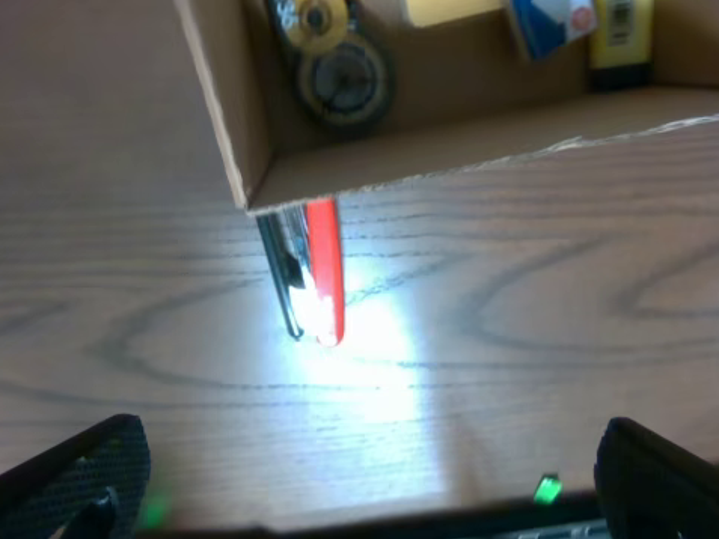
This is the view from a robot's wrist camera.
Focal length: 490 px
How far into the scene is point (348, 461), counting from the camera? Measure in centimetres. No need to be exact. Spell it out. thirty-three centimetres
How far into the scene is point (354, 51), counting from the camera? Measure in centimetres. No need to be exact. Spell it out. twenty-one centimetres
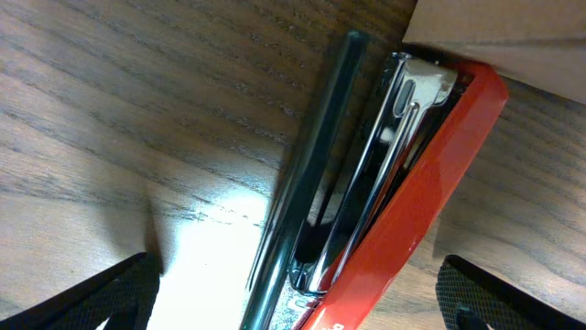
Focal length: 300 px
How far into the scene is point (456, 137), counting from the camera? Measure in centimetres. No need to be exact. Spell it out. six centimetres
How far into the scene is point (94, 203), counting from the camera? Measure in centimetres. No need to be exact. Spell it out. nine centimetres
